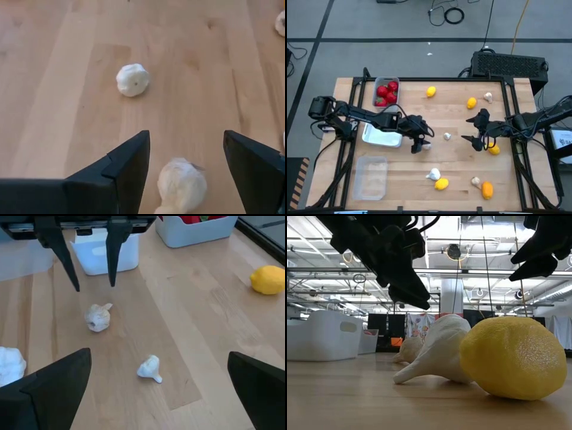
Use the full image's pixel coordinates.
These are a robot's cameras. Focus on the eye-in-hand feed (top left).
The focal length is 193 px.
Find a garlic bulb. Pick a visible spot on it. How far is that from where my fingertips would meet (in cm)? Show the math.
Where the fingertips would meet: at (187, 142), depth ≈ 11.0 cm
Garlic bulb: at (181, 185), depth ≈ 15.2 cm
Forward = object depth - fingertip depth = 15.2 - 11.0 = 4.2 cm
Right of the fingertips ≈ 0.0 cm
Down from the fingertips ≈ 4.2 cm
Distance = √(forward² + right² + down²) = √(4.2² + 0.0² + 4.2²) = 5.9 cm
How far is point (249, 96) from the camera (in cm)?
25.0
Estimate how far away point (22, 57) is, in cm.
22.4
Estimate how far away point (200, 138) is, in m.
0.21
